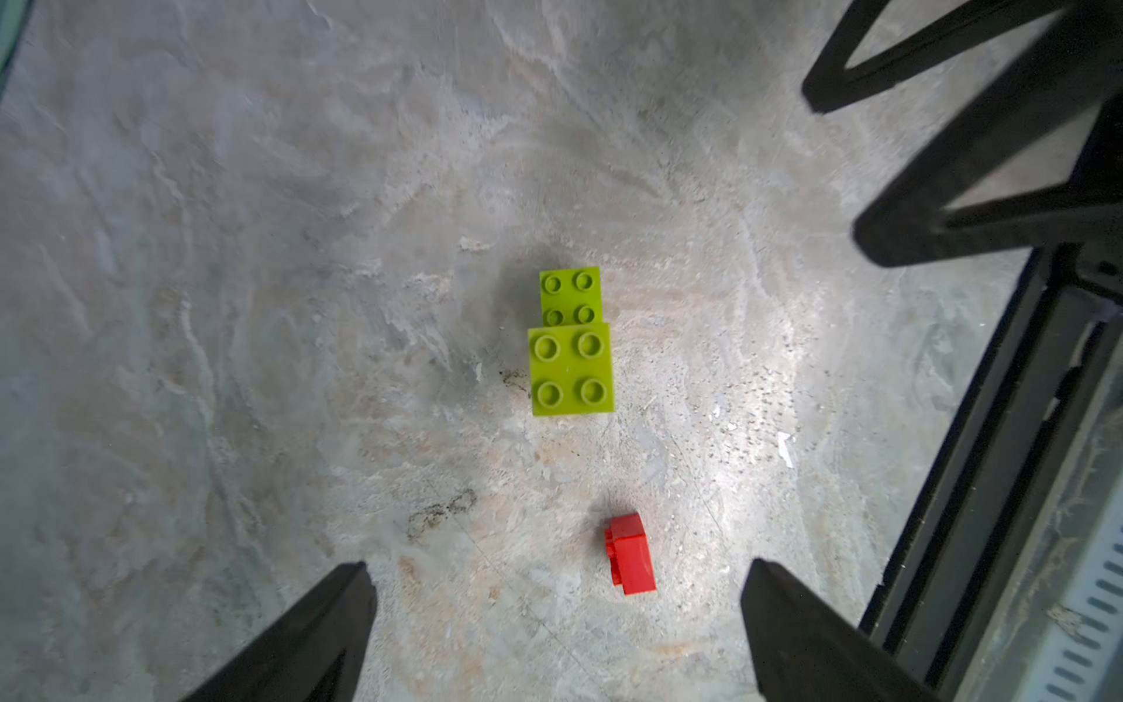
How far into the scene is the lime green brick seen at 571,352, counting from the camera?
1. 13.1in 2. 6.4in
2. 6.4in
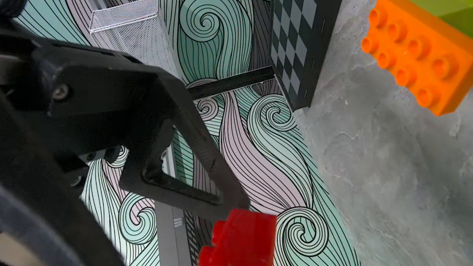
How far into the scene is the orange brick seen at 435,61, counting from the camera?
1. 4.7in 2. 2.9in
1. 4.7in
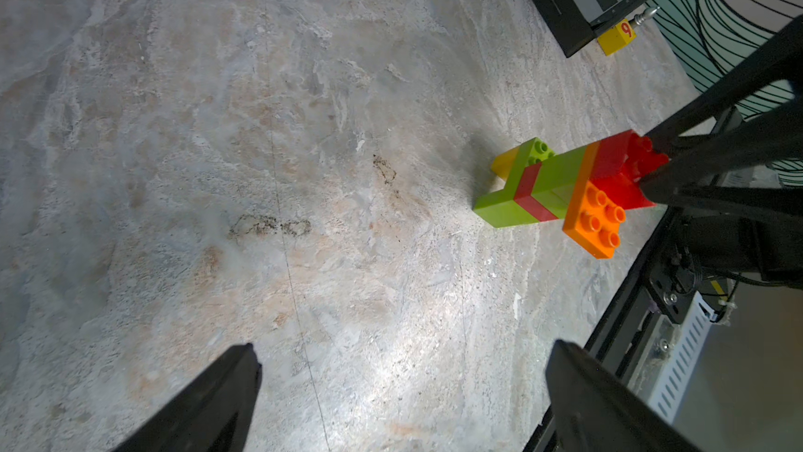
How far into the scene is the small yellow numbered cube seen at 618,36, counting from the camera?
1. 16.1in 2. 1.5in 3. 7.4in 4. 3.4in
1. 16.1in
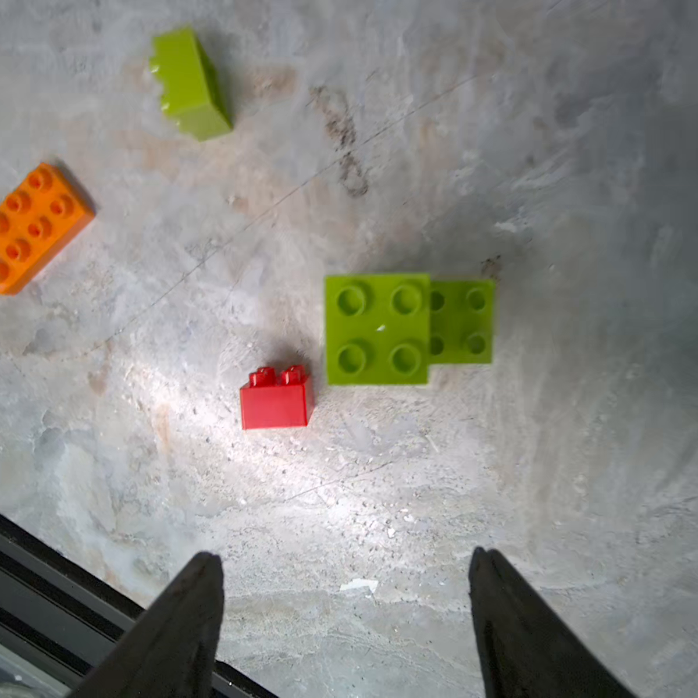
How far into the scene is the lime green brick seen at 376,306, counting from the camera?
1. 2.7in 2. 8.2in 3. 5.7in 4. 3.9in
3. 5.7in
